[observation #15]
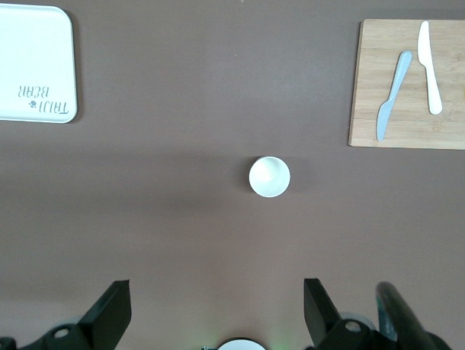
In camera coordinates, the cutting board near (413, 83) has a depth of 0.573 m.
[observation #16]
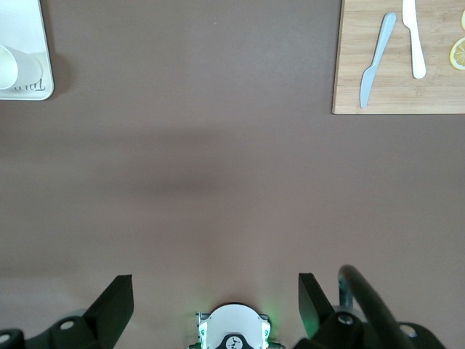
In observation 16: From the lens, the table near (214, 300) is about 0.721 m away.
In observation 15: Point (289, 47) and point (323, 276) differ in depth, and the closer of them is point (289, 47).
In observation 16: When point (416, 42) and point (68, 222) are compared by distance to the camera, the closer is point (416, 42).
